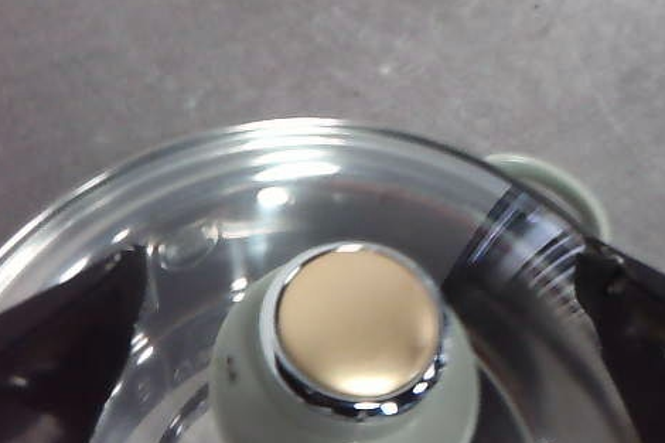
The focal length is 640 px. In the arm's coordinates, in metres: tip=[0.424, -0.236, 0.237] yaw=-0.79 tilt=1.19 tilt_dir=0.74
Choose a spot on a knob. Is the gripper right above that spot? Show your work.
Knob: at (357, 336)
Where the gripper would land: (353, 330)
Error right in the picture ≈ 0.001 m
Error up in the picture ≈ -0.001 m
Picture right, in the arm's axes = (cos(yaw), sin(yaw)) = (cos(-0.79), sin(-0.79)) = (0.704, -0.710)
Picture up, in the arm's axes = (-sin(yaw), cos(yaw)) = (0.710, 0.704)
Move = error right × picture right + error up × picture up = 0.001 × (0.704, -0.710) + (-0.001) × (0.710, 0.704) = (0.000, -0.001) m
Goal = tip + move = (0.424, -0.236) + (0.000, -0.001) = (0.424, -0.237) m
Distance to move = √(0.000² + (-0.001)²) = 0.001 m
Lined up (within 0.02 m)? 0.001 < 0.02, so yes
